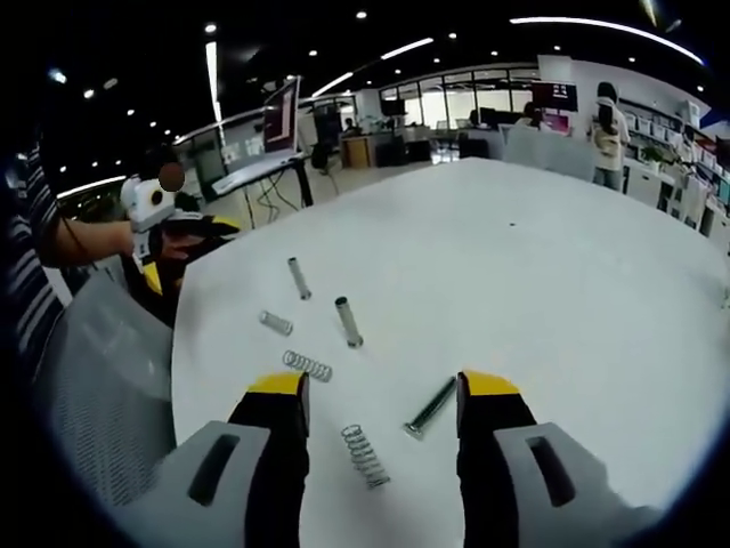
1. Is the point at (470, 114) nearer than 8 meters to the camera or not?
Yes.
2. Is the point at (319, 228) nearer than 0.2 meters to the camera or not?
No.
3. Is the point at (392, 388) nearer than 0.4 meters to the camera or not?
Yes.
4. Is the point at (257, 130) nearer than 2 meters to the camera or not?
No.
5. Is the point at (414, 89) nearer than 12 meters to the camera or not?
Yes.
